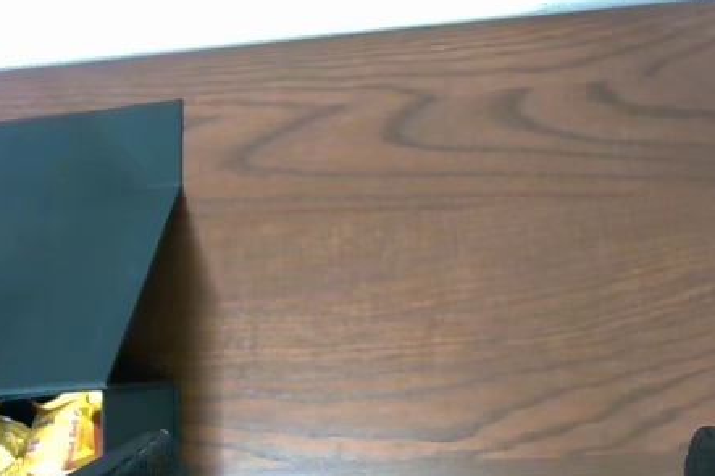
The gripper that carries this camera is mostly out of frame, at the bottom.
The range from the camera to the lid @ column 60, row 247 is 40.6 cm.
For the fingertips to be even with the yellow packets @ column 34, row 442, the arm must advance 22.0 cm.
Laterally, the lid @ column 60, row 247 lies away from the gripper tips by 28.8 cm to the left.
